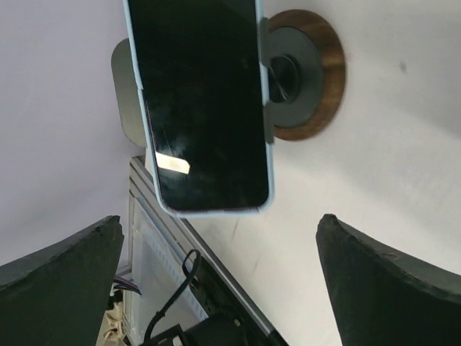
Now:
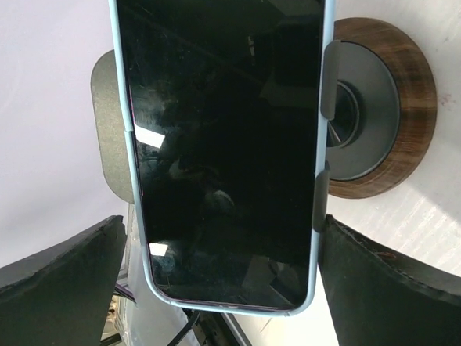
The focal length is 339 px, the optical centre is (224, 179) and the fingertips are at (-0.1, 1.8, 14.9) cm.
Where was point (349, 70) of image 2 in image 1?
[289, 46]
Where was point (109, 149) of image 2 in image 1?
[126, 109]
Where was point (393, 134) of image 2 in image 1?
[320, 87]
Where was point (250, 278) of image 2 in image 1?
[231, 192]
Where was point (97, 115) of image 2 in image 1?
[116, 88]
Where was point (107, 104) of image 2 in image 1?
[123, 77]
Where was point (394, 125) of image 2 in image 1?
[319, 79]
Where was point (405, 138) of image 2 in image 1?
[327, 86]
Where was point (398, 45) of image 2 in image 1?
[316, 24]
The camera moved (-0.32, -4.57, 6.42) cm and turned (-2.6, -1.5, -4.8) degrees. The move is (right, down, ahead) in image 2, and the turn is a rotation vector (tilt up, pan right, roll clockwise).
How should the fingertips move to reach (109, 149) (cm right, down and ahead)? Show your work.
Match in image 1: (126, 109)
Lens distortion: small
Without the rotation = (126, 109) rotated by (2.6, 1.5, 4.8) degrees = (141, 86)
Parallax in y = 86 - 149 = -63 px
Pixels from centre = 86 - 179 = -93 px
Depth = (focal length · move down - pixels from centre · move ahead) / parallax = (339 · (-4.57) - (-93) · 6.42) / (-63) = (-1549.23 - (-597.06)) / (-63) = -952.17 / (-63) = 15.1 cm
Right of the camera = (x - centre x) · depth / focal length = (109 - 224) · 15.1 / 339 = -5.1 cm
Down from the camera = (y - centre y) · depth / focal length = (149 - 179) · 15.1 / 339 = -1.3 cm
From the fingertips = (right, down, depth) - fingertips = (-5.1, -1.3, 15.1) - (-0.1, 1.8, 14.9) = (-5.0, -3.1, 0.2) cm
Is that point where the fingertips would close? no
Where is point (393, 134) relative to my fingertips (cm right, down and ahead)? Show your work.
Match in image 1: (320, 87)
Lens distortion: small
Without the rotation = (320, 87) rotated by (2.6, 1.5, 4.8) degrees = (339, 78)
Parallax in y = 78 - 134 = -56 px
Pixels from centre = 78 - 179 = -101 px
Depth = (focal length · move down - pixels from centre · move ahead) / parallax = (339 · (-4.57) - (-101) · 6.42) / (-56) = (-1549.23 - (-648.42)) / (-56) = -900.81 / (-56) = 16.1 cm
Right of the camera = (x - centre x) · depth / focal length = (393 - 224) · 16.1 / 339 = 8.0 cm
Down from the camera = (y - centre y) · depth / focal length = (134 - 179) · 16.1 / 339 = -2.1 cm
From the fingertips = (right, down, depth) - fingertips = (8.0, -2.1, 16.1) - (-0.1, 1.8, 14.9) = (8.1, -3.9, 1.2) cm
Is that point where the fingertips would close? no
